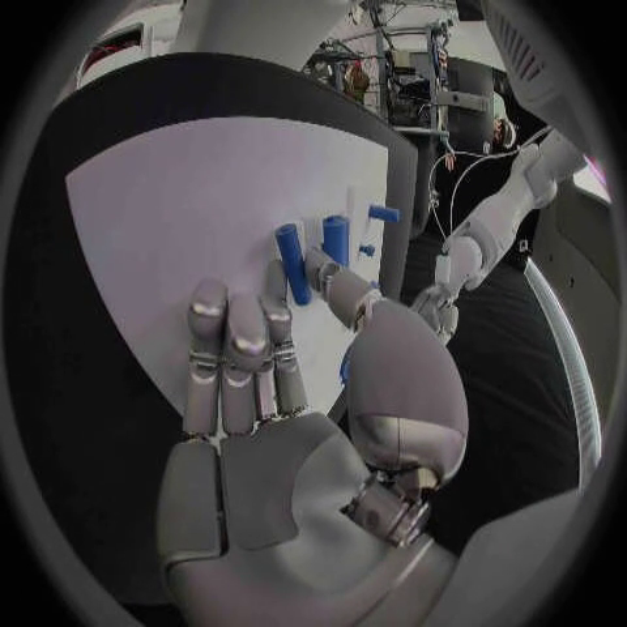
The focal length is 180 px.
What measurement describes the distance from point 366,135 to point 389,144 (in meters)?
0.12

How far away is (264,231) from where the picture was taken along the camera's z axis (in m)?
0.12

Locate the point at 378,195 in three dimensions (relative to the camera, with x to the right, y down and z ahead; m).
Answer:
(0.114, -0.155, 0.251)

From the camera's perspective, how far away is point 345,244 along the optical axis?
14.7 cm

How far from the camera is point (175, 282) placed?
8.1 centimetres

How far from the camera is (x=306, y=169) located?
130mm

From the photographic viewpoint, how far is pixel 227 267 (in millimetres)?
105

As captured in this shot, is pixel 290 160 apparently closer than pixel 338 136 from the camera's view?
Yes

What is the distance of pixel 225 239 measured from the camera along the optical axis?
0.324 ft

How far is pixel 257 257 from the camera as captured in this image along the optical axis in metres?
0.12

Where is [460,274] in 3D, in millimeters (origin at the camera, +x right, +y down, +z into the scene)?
(319, -63, 283)

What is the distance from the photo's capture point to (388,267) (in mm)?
435

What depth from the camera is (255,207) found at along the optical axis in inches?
4.23

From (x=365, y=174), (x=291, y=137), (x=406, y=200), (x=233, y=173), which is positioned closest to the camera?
(x=233, y=173)

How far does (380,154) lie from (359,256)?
0.15m

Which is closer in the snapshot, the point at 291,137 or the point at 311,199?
the point at 291,137

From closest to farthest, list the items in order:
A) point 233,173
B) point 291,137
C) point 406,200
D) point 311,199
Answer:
1. point 233,173
2. point 291,137
3. point 311,199
4. point 406,200

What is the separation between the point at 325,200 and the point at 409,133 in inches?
53.01

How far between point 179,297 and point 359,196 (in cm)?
21.5

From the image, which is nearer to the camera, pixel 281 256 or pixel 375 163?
pixel 281 256

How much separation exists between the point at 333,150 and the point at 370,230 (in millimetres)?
129

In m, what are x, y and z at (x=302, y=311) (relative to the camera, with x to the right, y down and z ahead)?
(-0.007, -0.001, 0.182)

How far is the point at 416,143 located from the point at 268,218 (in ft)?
4.69
